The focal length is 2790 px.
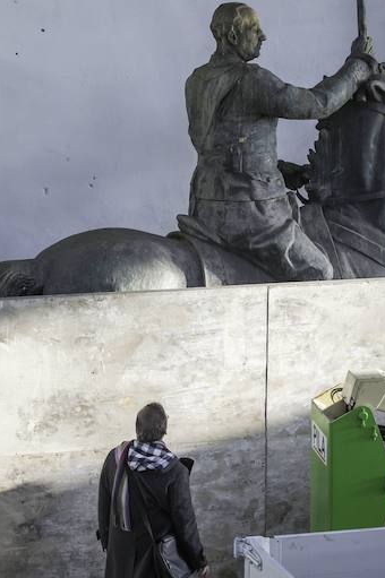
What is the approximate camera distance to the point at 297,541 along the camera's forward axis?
10.7m

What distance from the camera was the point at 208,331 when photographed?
13.6 meters

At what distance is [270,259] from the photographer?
14.1 m

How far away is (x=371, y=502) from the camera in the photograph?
12332mm

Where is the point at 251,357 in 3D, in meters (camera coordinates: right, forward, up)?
(0.29, 13.83, -0.34)

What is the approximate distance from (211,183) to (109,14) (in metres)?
2.60

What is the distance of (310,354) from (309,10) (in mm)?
3888

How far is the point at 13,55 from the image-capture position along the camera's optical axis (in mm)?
16071

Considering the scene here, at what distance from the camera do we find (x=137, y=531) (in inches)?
458

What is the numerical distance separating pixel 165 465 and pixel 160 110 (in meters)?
5.54

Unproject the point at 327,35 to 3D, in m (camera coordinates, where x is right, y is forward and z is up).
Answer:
(0.84, 17.38, 1.58)

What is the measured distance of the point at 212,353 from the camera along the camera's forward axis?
1366 centimetres

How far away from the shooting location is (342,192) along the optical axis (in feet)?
49.0

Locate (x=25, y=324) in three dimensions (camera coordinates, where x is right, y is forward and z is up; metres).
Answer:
(-0.78, 13.08, -0.16)

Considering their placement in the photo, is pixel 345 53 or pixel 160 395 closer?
pixel 160 395

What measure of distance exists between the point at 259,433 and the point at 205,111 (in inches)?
64.8

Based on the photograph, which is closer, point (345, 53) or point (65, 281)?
point (65, 281)

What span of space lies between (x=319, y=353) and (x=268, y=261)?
550 millimetres

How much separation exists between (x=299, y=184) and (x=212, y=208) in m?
1.37

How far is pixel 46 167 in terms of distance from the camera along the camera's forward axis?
16.5 metres
